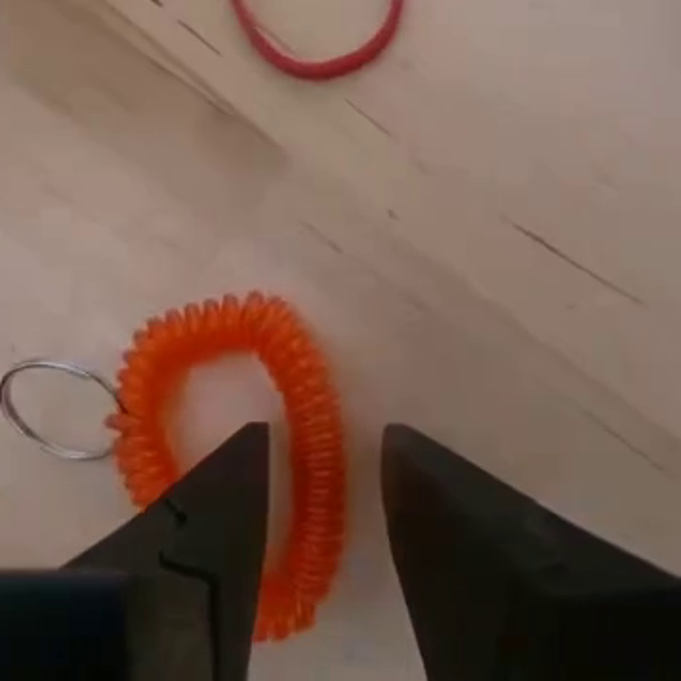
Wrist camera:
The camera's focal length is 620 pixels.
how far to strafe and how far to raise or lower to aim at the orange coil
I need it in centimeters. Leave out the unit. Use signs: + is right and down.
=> -1.5, -1.8
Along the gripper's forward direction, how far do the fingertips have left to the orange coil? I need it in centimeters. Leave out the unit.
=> 1.2
